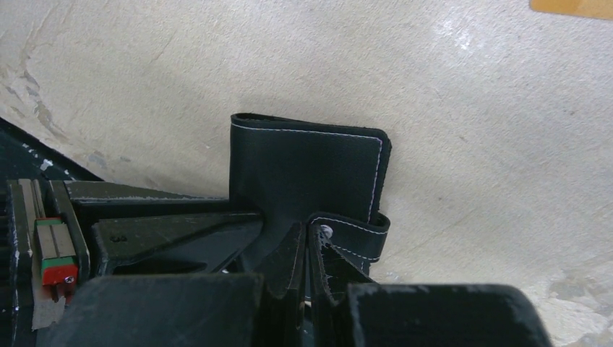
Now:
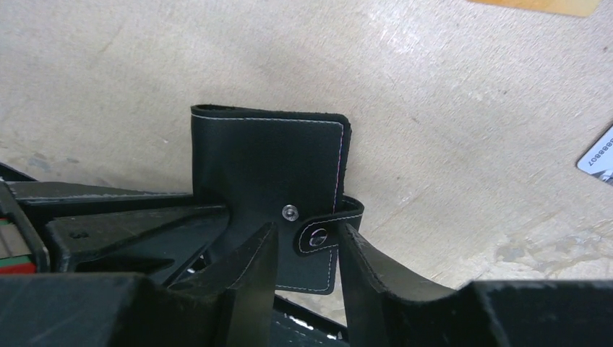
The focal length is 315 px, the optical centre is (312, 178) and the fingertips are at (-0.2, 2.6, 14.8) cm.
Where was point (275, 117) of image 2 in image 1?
[312, 129]
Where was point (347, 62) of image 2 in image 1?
[391, 75]
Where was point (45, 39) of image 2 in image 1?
[107, 48]
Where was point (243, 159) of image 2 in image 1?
[279, 170]
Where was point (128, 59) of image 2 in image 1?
[177, 68]
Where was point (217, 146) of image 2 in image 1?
[254, 155]
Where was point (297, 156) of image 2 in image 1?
[333, 170]
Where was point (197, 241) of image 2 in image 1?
[230, 246]
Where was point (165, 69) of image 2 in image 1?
[210, 77]
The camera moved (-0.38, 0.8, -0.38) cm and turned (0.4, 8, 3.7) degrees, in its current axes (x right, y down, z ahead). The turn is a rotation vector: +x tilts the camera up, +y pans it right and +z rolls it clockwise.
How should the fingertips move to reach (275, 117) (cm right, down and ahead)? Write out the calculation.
In image 1: (312, 129)
Lens distortion: small
Corrected for the turn = (312, 129) rotated by (-0.4, -8, -3.7) degrees = (265, 132)
Shift in y = 132 - 117 = 15 px
Pixels from centre = 132 - 178 = -46 px
Depth = (focal length * move down - pixels from centre * move ahead) / shift = (315 * 0.8 - (-46) * (-0.38)) / 15 = (252 - 17.48) / 15 = 234.52 / 15 = 15.6 cm
Right of the camera = (x - centre x) * depth / focal length = (275 - 312) * 15.6 / 315 = -1.8 cm
Down from the camera = (y - centre y) * depth / focal length = (117 - 178) * 15.6 / 315 = -3.0 cm
From the fingertips = (right, down, depth) - fingertips = (-1.8, -3.0, 15.6) - (-0.2, 2.6, 14.8) = (-1.6, -5.6, 0.8) cm
Between the fingers? no
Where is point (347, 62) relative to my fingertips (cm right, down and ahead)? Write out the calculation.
In image 1: (391, 75)
Lens distortion: small
Corrected for the turn = (391, 75) rotated by (-0.4, -8, -3.7) degrees = (339, 76)
Shift in y = 76 - 62 = 14 px
Pixels from centre = 76 - 178 = -102 px
Depth = (focal length * move down - pixels from centre * move ahead) / shift = (315 * 0.8 - (-102) * (-0.38)) / 14 = (252 - 38.76) / 14 = 213.24 / 14 = 15.2 cm
Right of the camera = (x - centre x) * depth / focal length = (347 - 312) * 15.2 / 315 = 1.7 cm
Down from the camera = (y - centre y) * depth / focal length = (62 - 178) * 15.2 / 315 = -5.6 cm
From the fingertips = (right, down, depth) - fingertips = (1.7, -5.6, 15.2) - (-0.2, 2.6, 14.8) = (1.9, -8.2, 0.4) cm
Between the fingers? no
